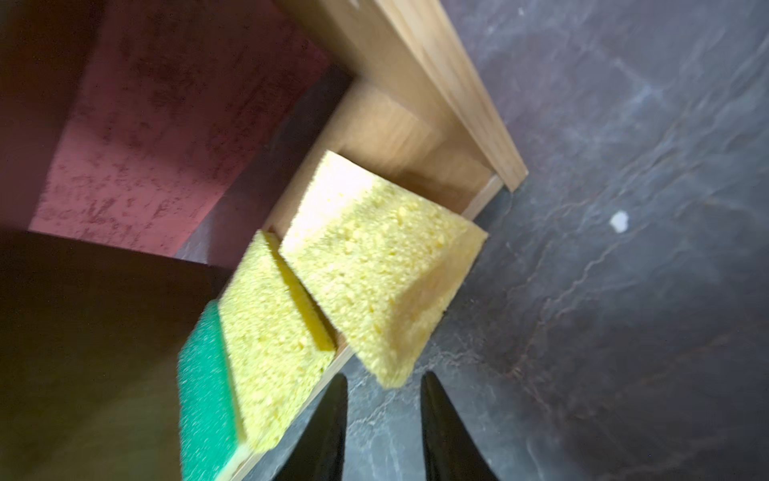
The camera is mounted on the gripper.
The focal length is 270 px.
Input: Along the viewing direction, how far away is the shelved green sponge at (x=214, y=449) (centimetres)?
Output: 17.5
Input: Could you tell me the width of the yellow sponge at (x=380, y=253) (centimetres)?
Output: 7.3
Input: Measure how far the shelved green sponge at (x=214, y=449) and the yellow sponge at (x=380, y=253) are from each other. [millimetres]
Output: 169
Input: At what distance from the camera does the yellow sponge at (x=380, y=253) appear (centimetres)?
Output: 13.1
